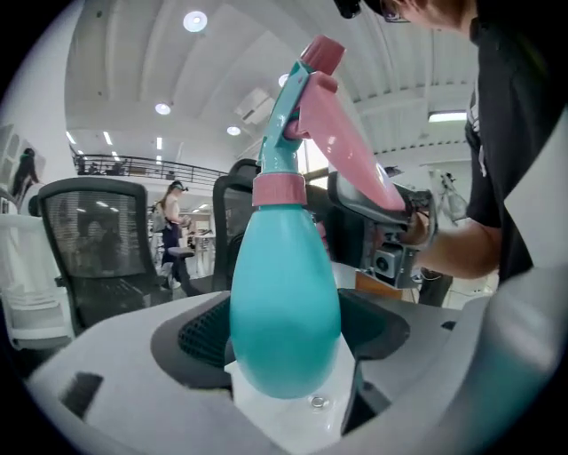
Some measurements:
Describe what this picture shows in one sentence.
A teal spray bottle with a pink trigger and nozzle stands close to the camera in a bright, open room with office chairs, with a person at the right edge holding a device and other people in the background.
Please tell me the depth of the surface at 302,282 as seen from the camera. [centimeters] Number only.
7.9
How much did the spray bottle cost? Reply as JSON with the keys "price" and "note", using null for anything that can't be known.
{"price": null, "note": "The photo doesn't show what the bottle cost."}
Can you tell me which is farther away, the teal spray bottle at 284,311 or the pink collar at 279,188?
pink collar
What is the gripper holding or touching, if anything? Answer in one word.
Bottle
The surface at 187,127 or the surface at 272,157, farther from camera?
surface at 187,127
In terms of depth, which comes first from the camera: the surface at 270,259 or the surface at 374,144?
surface at 270,259
